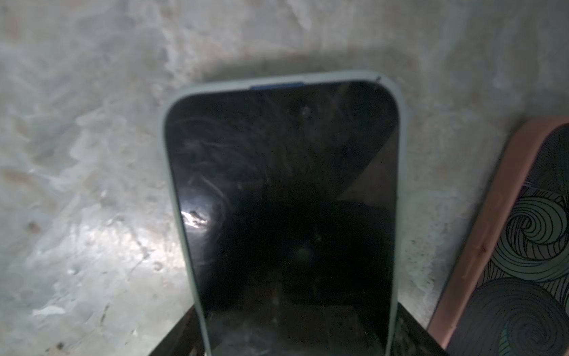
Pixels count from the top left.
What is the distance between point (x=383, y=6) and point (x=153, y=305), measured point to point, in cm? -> 13.5 cm
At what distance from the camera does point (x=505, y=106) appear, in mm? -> 86 mm
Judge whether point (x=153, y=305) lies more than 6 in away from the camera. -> no
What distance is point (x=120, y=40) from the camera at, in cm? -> 7.4 cm
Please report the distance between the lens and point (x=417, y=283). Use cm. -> 10.2 cm
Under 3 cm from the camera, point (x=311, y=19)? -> no
